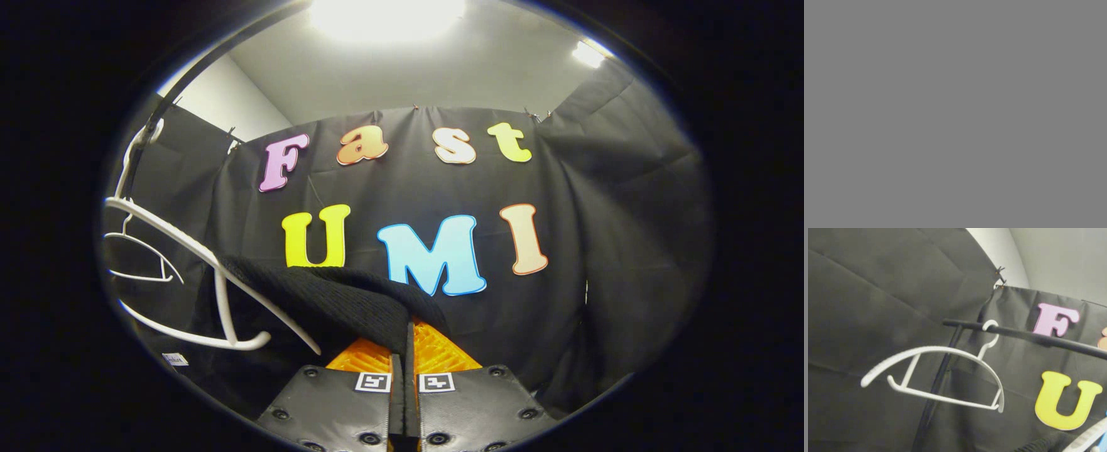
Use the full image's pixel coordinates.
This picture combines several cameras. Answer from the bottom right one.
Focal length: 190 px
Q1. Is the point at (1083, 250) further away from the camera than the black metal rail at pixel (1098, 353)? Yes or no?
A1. yes

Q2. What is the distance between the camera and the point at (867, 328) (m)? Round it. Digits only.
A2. 0.69

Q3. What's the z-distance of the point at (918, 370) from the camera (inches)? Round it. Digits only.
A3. 36

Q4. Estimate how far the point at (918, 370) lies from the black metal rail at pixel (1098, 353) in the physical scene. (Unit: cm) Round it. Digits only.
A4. 83

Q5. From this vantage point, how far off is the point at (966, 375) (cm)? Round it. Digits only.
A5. 101

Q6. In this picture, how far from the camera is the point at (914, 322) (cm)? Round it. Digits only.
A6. 89

